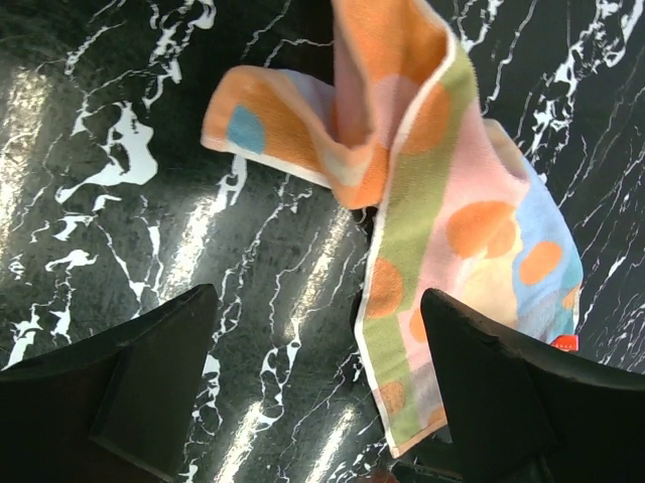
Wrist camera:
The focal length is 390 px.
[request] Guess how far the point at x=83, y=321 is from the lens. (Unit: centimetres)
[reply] Estimated at 21.6 cm.
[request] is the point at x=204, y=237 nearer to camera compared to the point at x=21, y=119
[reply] Nope
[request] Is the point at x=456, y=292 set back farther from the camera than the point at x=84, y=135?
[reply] Yep
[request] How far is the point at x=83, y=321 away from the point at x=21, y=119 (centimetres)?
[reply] Approximately 10.8 cm.
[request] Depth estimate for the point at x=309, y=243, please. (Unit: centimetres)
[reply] That's 25.7 cm.
